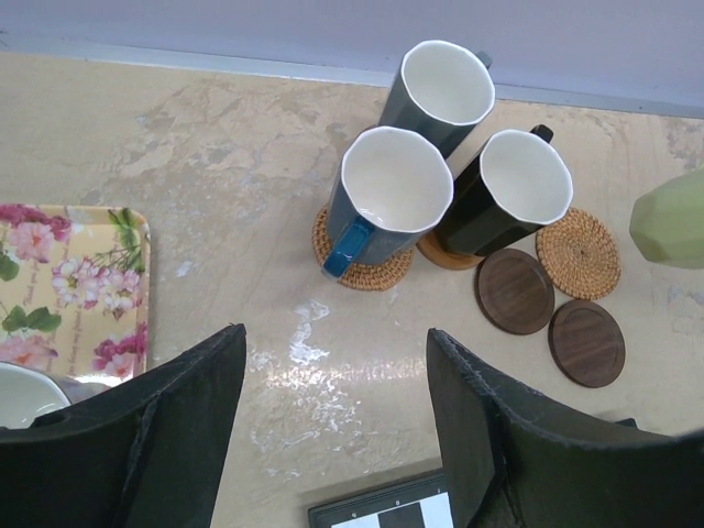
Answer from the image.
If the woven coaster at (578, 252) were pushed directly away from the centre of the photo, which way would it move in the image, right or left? right
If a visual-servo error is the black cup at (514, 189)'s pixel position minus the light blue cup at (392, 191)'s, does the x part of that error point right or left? right
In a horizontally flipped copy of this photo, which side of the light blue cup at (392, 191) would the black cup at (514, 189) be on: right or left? left
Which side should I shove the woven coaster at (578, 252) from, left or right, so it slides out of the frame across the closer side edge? left
